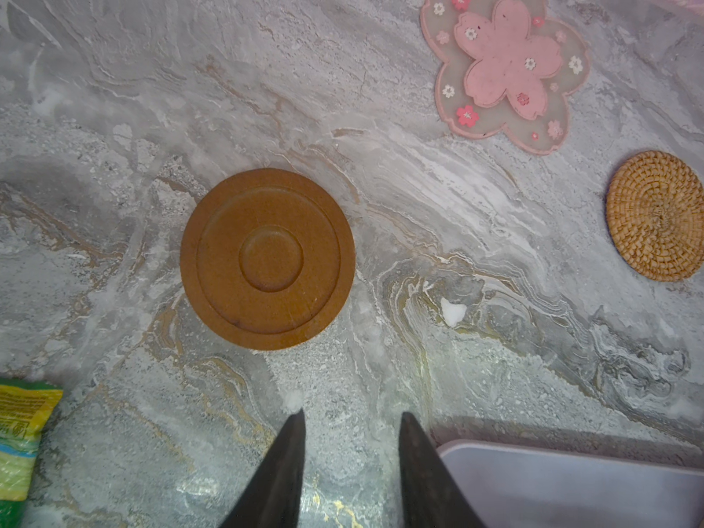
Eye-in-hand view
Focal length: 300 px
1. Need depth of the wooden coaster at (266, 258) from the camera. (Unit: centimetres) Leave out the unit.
19.5
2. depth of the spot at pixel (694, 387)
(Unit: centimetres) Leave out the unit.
25.3
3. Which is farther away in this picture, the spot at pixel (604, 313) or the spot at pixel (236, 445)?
spot at pixel (604, 313)
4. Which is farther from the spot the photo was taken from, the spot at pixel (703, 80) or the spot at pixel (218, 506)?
spot at pixel (703, 80)
